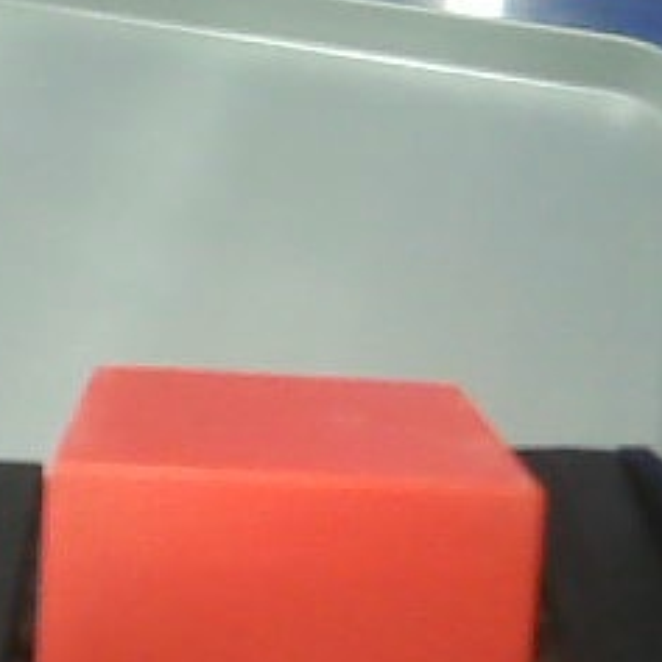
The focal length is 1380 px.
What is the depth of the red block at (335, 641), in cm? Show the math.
True span: about 3.3 cm
Opposite edges: (40, 626), (531, 651)
Span in pixels = sqrt((531 - 40)^2 + (651 - 626)^2) = 492 px
Depth = focal length * true span / span in pixels = 1380 * 3.3 / 492 = 9.3 cm
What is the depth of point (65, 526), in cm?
9.1
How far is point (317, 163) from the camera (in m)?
0.381
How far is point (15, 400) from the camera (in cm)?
33.6
